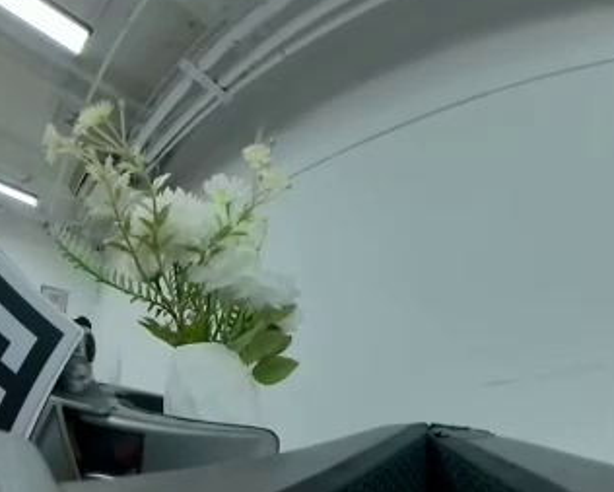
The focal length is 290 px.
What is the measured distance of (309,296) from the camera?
1.426 metres

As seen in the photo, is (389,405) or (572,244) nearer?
(572,244)

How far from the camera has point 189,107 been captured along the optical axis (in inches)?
94.15

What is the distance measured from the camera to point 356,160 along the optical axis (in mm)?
1523

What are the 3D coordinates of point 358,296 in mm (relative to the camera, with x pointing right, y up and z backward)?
(207, -210, -1216)

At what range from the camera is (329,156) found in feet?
5.562

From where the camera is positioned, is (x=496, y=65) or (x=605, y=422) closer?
(x=605, y=422)

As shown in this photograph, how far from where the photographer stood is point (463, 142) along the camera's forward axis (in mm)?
1101

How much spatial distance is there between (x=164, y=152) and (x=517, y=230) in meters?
3.106

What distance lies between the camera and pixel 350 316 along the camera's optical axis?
121.1 cm

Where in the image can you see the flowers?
(175, 242)

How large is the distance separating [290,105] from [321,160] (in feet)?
2.831

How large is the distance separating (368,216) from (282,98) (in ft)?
5.444

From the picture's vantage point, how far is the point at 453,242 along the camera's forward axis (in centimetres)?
98.3

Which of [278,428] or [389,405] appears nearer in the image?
[389,405]

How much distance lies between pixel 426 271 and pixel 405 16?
6.435 ft

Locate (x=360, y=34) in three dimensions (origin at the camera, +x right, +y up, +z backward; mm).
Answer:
(290, 1667, -2089)

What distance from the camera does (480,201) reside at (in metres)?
0.957
